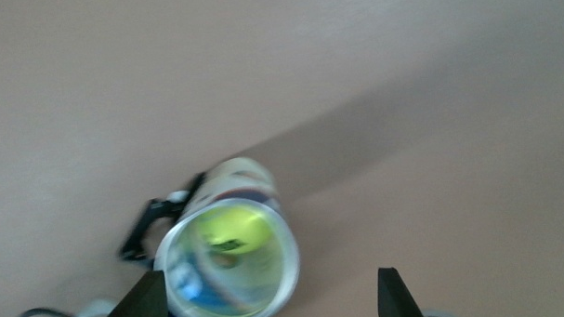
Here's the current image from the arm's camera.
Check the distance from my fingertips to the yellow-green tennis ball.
About 0.113 m.
